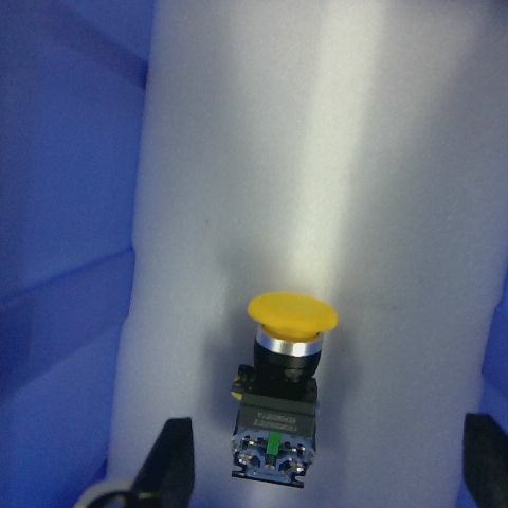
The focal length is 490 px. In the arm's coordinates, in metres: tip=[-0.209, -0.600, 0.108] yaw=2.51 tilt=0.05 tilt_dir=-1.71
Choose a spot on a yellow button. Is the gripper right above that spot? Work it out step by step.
Yellow button: pixel (295, 318)
Going straight down, the gripper lands at: (320, 372)
Offset right in the image ≈ -0.010 m
Offset up in the image ≈ 0.026 m
Image right, in the arm's axes = (cos(yaw), sin(yaw)) = (cos(2.51), sin(2.51)) = (-0.807, 0.590)
Image up, in the arm's axes = (-sin(yaw), cos(yaw)) = (-0.590, -0.807)
Move = offset right × image right + offset up × image up = -0.010 × (-0.807, 0.590) + 0.026 × (-0.590, -0.807) = (-0.007, -0.027) m
Goal = tip + move = (-0.209, -0.600) + (-0.007, -0.027) = (-0.216, -0.627) m
Length of the move = √((-0.007)² + (-0.027)²) = 0.028 m
Lined up (within 0.02 m)? 0.028 ≥ 0.02, so no
